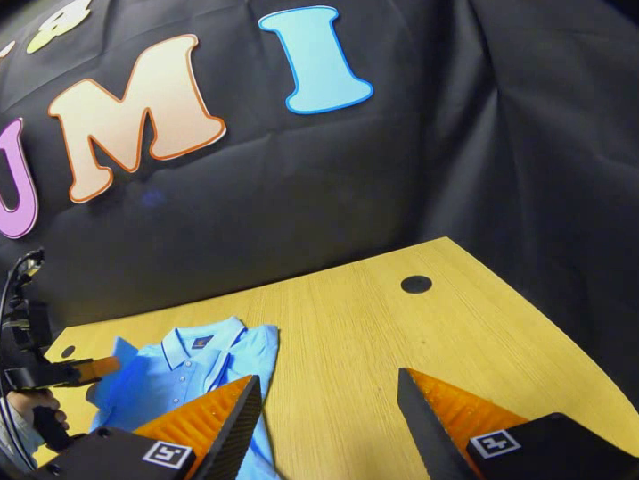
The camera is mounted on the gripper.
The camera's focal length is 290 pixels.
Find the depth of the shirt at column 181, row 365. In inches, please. 15 in
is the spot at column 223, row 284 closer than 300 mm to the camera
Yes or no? No
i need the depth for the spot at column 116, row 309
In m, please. 0.54 m
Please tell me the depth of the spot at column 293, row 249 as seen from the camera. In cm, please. 57 cm
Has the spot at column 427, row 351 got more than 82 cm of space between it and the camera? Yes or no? No
